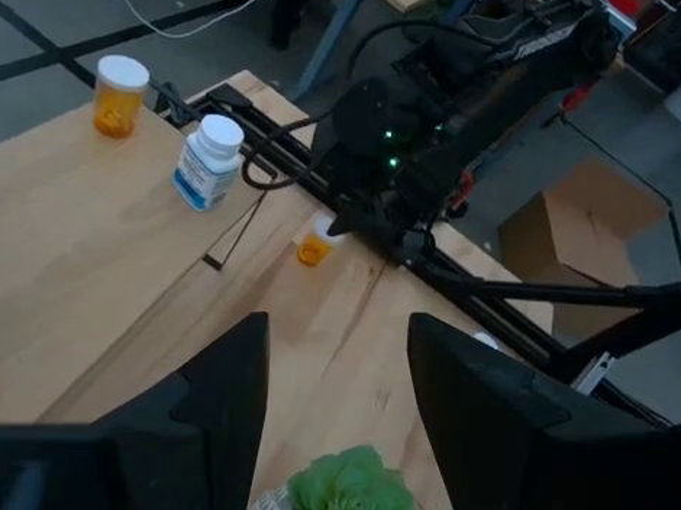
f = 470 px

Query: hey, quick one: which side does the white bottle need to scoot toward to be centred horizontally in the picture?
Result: right
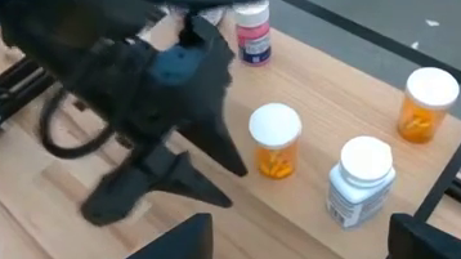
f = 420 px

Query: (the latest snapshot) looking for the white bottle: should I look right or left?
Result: right
